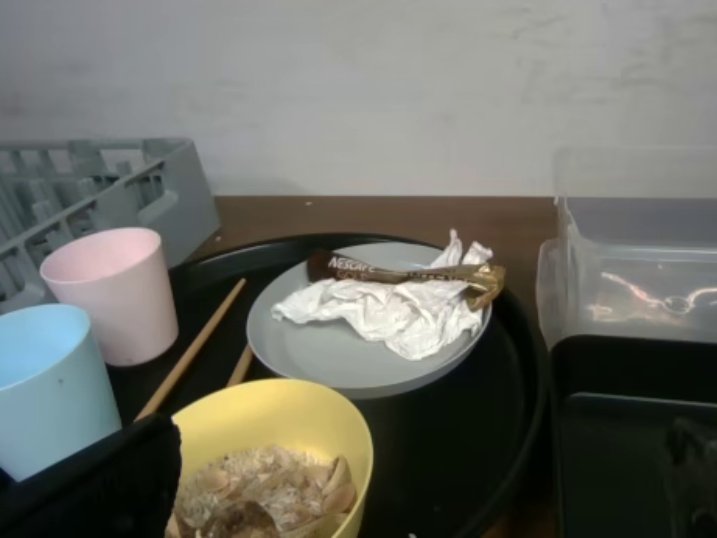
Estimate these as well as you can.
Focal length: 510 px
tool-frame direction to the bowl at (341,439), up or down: Down.
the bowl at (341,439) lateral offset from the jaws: 4.2 cm to the left.
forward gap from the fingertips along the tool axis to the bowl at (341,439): 13.6 cm.
